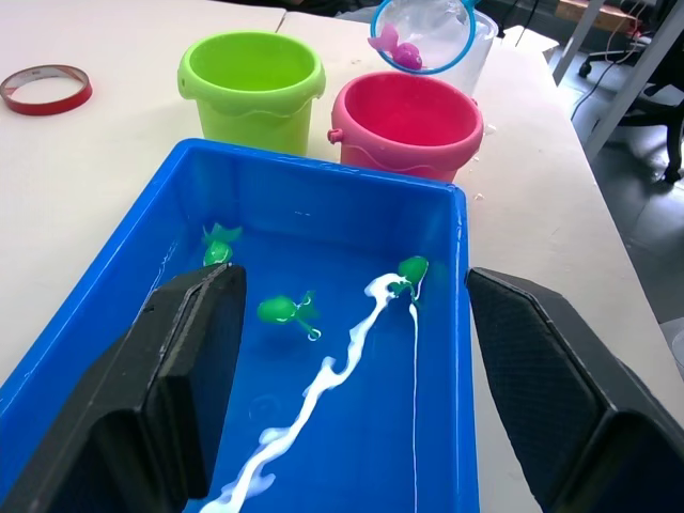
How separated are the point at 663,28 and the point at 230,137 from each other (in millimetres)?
1151

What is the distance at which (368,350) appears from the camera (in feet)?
0.806

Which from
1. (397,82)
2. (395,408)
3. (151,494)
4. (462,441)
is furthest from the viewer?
(397,82)

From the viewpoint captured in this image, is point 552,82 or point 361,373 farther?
point 552,82

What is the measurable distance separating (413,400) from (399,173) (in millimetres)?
140

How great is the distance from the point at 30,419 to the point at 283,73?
1.006 feet

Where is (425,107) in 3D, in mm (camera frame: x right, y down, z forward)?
(72, -125, 346)

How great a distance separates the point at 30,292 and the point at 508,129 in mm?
482

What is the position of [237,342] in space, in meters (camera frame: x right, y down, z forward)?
(-0.022, 0.018, 0.090)

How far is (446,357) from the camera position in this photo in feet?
0.645

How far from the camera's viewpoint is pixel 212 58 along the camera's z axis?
0.340 meters

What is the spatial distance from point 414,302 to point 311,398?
0.092m

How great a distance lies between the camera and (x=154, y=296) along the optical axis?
0.236ft

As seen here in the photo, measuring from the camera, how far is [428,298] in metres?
0.256

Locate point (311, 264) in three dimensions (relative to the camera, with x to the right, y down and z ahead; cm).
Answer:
(-1.9, 0.4, 28.6)

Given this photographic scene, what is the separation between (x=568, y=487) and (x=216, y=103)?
302mm

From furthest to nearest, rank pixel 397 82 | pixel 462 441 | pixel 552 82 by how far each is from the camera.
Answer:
pixel 552 82, pixel 397 82, pixel 462 441

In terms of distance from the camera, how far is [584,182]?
16.73 inches

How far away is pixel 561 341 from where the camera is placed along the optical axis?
0.211 ft

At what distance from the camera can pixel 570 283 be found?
31.8 cm

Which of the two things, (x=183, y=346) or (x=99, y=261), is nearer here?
(x=183, y=346)

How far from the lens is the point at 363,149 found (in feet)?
0.920
